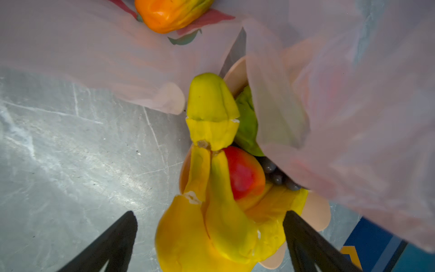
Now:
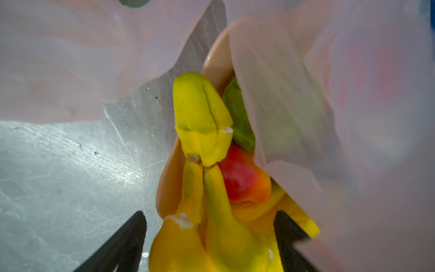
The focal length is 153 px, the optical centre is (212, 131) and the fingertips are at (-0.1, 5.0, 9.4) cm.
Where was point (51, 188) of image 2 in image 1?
[102, 177]
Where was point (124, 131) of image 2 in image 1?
[159, 135]
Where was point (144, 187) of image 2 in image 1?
[169, 183]
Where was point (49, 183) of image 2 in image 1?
[101, 173]
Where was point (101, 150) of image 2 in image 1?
[141, 149]
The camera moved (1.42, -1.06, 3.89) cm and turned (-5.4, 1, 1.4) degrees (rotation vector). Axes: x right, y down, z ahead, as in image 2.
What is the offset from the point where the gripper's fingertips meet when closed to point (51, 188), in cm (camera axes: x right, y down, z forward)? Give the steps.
In image 1: (102, 177)
Lens distortion: small
Without the rotation = (102, 177) rotated by (5.4, -1, -1.4) degrees = (102, 165)
Shift in x = 102 - 51 = 51 px
Pixels from centre = 102 - 212 = -110 px
Depth = (focal length * move right - pixels from centre * move ahead) / shift = (153 * 1.42 - (-110) * 3.89) / 51 = (217.26 - (-427.9)) / 51 = 645.16 / 51 = 12.7 cm
Right of the camera ~ -13.4 cm
Down from the camera ~ 4.4 cm
From the fingertips = (right, down, depth) - fingertips = (-13.4, 4.4, 12.7) - (-0.1, 5.0, 9.4) = (-13.3, -0.6, 3.3) cm
Between the fingers? no
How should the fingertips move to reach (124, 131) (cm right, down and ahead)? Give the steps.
In image 1: (159, 135)
Lens distortion: small
Without the rotation = (159, 135) rotated by (5.4, -1, -1.4) degrees = (156, 122)
Shift in x = 156 - 124 = 32 px
Pixels from centre = 156 - 212 = -56 px
Depth = (focal length * move right - pixels from centre * move ahead) / shift = (153 * 1.42 - (-56) * 3.89) / 32 = (217.26 - (-217.84)) / 32 = 435.1 / 32 = 13.6 cm
Right of the camera = (x - centre x) * depth / focal length = (124 - 212) * 13.6 / 153 = -7.8 cm
Down from the camera = (y - centre y) * depth / focal length = (131 - 131) * 13.6 / 153 = 0.0 cm
From the fingertips = (right, down, depth) - fingertips = (-7.8, 0.0, 13.6) - (-0.1, 5.0, 9.4) = (-7.7, -5.0, 4.2) cm
Between the fingers? no
